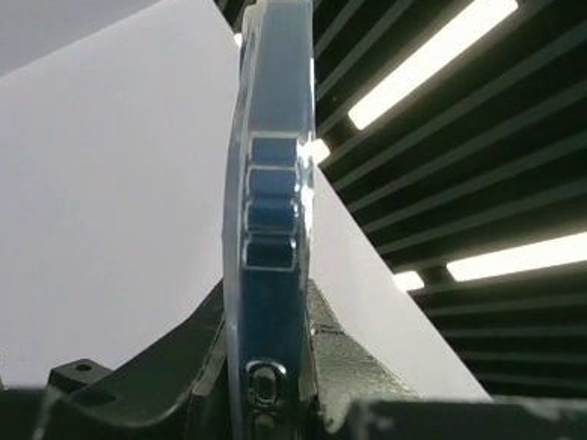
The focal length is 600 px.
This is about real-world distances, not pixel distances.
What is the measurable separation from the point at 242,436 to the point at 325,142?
3.262 metres

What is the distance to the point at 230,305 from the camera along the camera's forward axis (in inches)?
3.37

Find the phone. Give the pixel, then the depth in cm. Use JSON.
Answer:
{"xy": [270, 226], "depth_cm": 8.0}

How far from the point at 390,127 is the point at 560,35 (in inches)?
43.66

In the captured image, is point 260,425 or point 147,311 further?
point 147,311

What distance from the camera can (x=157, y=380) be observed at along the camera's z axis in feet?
0.267

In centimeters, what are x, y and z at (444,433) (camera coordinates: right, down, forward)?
(0.8, 1.2, 3.3)

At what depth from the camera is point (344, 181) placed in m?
3.391

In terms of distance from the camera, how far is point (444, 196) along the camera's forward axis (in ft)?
8.985

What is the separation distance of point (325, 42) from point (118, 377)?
2.864 metres

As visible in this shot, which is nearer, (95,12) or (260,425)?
(260,425)

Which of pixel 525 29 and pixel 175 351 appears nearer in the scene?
pixel 175 351

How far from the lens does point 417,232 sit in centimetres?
310.7

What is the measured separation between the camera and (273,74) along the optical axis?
0.301 feet

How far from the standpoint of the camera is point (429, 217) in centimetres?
302.1

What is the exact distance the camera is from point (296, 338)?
0.283 feet

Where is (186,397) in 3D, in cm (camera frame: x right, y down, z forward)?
(-1.3, 2.2, 7.4)

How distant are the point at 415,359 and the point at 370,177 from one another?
7.554 feet
